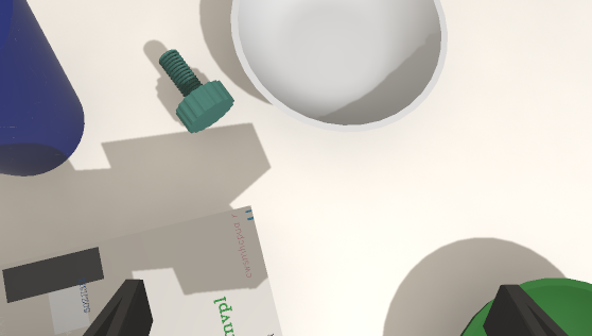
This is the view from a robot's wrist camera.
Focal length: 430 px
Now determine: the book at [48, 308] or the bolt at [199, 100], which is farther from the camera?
the bolt

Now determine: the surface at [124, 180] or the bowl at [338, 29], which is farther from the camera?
the bowl at [338, 29]

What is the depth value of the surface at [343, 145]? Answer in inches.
roughly 8.0 in

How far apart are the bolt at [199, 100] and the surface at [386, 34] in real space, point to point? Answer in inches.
roughly 4.0 in

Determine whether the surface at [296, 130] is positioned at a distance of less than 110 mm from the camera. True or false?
false

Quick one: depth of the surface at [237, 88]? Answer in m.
roughly 0.201 m

